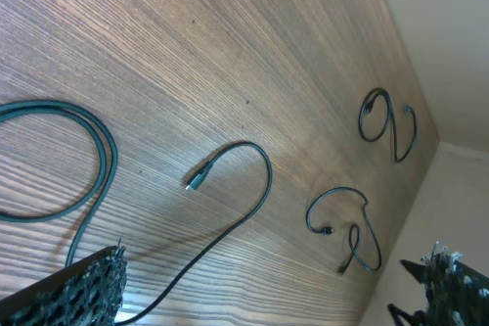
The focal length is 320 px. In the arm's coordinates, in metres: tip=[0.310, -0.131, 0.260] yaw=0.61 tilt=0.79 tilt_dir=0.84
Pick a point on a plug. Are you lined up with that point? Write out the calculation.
Plug: pixel (196, 179)
Spot straight below the gripper: (63, 126)
Offset right in the picture ≈ 0.129 m
Offset up in the picture ≈ -0.085 m
Picture right, in the arm's axes = (cos(yaw), sin(yaw)) = (cos(0.61), sin(0.61)) = (0.820, 0.573)
Picture up, in the arm's axes = (-sin(yaw), cos(yaw)) = (-0.573, 0.820)
Move = offset right × picture right + offset up × picture up = 0.129 × (0.820, 0.573) + (-0.085) × (-0.573, 0.820) = (0.154, 0.004) m
Target = tip + move = (0.310, -0.131) + (0.154, 0.004) = (0.464, -0.127) m
Distance to move = √(0.154² + 0.004²) = 0.154 m
Lined up (within 0.02 m)? 0.154 ≥ 0.02, so no
